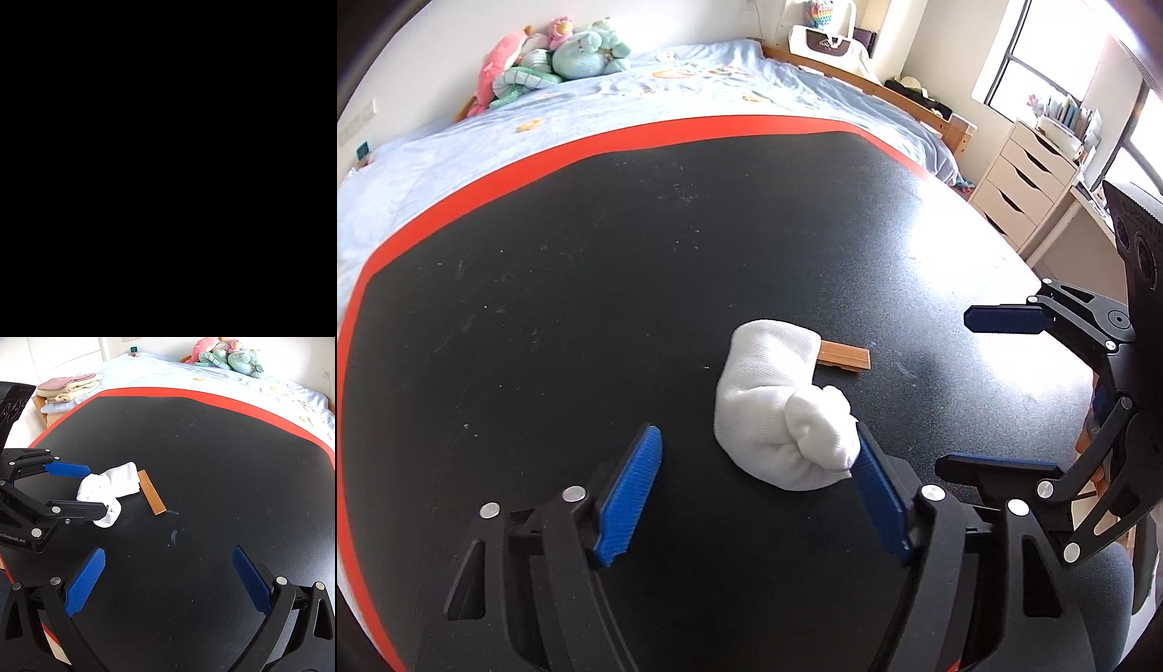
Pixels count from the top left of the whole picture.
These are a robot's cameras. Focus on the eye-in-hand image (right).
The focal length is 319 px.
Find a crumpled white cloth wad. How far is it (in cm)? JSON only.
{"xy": [784, 412], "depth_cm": 10.2}
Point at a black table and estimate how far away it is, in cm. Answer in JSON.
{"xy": [595, 289], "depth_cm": 15.7}
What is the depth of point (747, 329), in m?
0.135
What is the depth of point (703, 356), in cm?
14.8
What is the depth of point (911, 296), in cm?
19.5
